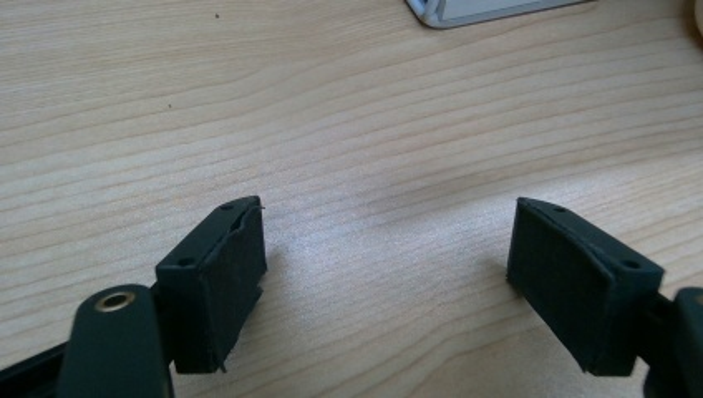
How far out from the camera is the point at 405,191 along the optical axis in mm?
118

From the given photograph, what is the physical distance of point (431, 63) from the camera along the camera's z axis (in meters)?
0.15

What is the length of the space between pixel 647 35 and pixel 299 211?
0.17 metres

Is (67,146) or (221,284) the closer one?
(221,284)

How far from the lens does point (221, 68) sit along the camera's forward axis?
0.14 m

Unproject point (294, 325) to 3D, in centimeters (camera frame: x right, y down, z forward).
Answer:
(-1.6, 3.4, 9.7)

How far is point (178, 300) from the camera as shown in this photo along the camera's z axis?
0.204ft

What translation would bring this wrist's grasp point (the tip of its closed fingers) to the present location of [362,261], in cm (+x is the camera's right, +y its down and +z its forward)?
(-0.6, 1.1, -0.7)

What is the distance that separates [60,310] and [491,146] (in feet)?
0.47

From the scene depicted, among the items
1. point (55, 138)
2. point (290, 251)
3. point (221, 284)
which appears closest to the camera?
point (221, 284)

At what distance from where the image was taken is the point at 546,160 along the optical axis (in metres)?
0.12

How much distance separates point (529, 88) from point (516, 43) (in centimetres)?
2.7

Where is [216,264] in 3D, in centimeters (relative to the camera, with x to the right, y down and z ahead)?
(-2.5, 1.2, 6.6)

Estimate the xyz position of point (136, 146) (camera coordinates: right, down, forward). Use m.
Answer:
(-0.076, -0.019, 0.126)

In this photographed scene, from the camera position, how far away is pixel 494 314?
0.10 metres

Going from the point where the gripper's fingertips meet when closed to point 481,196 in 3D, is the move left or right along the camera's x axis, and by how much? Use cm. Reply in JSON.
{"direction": "right", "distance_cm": 3.3}

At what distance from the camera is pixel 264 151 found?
0.411 feet

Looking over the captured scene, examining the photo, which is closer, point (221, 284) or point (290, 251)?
point (221, 284)

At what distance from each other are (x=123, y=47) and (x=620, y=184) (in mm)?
199

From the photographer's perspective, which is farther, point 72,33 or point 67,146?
point 72,33

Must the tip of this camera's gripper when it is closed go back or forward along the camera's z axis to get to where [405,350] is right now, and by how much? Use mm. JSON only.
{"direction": "back", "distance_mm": 19}

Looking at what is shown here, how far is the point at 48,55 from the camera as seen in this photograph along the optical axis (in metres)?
0.15

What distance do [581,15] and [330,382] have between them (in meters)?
0.18

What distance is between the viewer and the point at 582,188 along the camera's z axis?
0.390 feet

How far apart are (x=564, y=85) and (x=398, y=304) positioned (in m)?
0.11

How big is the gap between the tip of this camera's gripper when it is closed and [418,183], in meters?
0.02

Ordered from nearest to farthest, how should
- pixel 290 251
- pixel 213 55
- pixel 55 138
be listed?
pixel 290 251 → pixel 55 138 → pixel 213 55
